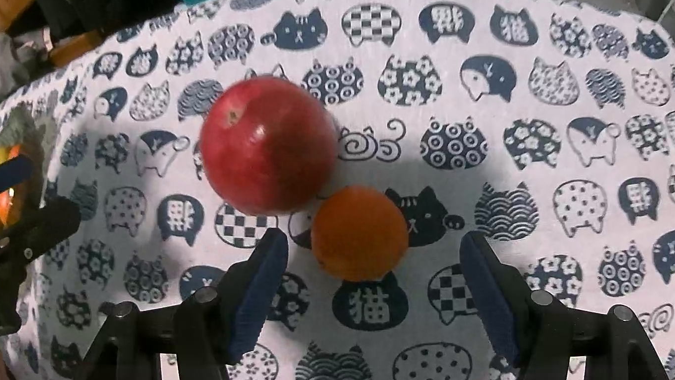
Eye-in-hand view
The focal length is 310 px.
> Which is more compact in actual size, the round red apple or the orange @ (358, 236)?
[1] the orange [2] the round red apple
[1]
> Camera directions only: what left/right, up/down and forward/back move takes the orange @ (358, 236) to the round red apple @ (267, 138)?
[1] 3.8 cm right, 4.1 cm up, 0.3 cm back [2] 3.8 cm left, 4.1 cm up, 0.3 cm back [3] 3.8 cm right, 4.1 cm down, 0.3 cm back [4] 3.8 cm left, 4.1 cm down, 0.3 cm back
[2]
